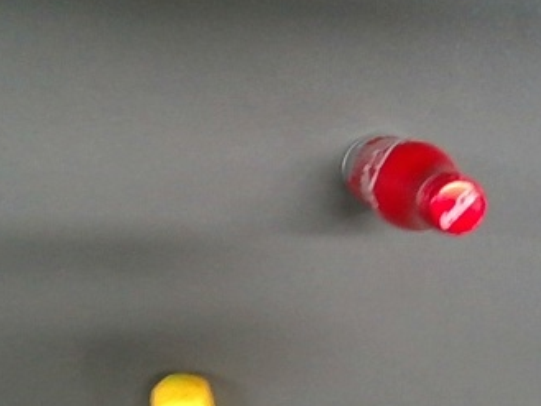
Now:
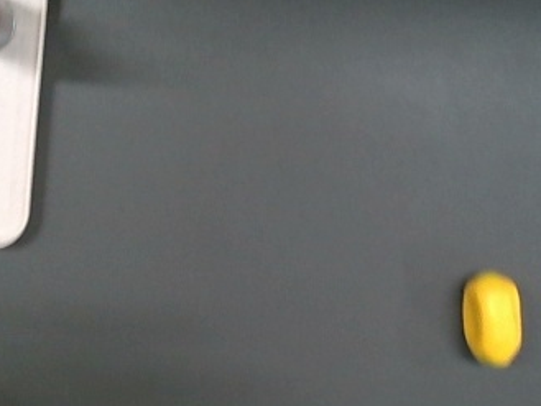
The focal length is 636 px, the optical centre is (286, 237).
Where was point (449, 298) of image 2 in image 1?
[141, 399]
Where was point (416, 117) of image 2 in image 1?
[75, 190]
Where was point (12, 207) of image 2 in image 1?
out of view
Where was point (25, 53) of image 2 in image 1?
out of view
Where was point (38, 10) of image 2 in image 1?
out of view
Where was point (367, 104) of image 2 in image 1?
[10, 177]
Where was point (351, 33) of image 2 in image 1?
out of view
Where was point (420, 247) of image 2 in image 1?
[98, 343]
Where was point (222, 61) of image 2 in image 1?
out of view
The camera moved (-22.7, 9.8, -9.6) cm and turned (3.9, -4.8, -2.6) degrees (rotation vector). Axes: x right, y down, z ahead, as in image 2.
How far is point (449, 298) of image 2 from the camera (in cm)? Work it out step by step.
Same point in image 1: (141, 399)
Lens distortion: small
Without the rotation = (141, 399) rotated by (-3.9, 4.8, 2.6) degrees = (186, 437)
Shift in x = 186 − 449 = -263 px
Pixels from centre = 186 − 286 = -100 px
Depth = (focal length × move right − pixels from centre × move ahead) / shift = (636 × (-22.7) − (-100) × (-9.6)) / (-263) = (-14437.2 − 960) / (-263) = -15397.2 / (-263) = 58.5 cm
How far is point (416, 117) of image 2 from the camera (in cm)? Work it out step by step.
Same point in image 1: (75, 190)
Lens distortion: small
Without the rotation = (75, 190) rotated by (-3.9, 4.8, 2.6) degrees = (135, 226)
Shift in x = 135 − 416 = -281 px
Pixels from centre = 135 − 286 = -151 px
Depth = (focal length × move right − pixels from centre × move ahead) / shift = (636 × (-22.7) − (-151) × (-9.6)) / (-281) = (-14437.2 − 1449.6) / (-281) = -15886.8 / (-281) = 56.5 cm
